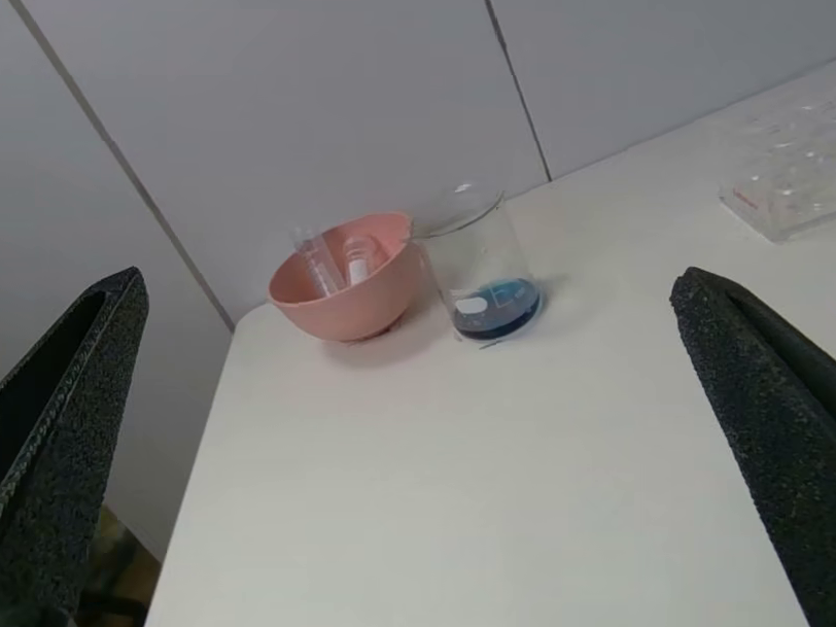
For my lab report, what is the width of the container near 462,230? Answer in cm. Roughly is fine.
roughly 7 cm

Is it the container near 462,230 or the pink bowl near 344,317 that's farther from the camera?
The farther one is the pink bowl.

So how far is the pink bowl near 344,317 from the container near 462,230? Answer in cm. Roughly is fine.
Approximately 14 cm.

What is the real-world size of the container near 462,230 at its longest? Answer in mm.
Probably 127 mm.

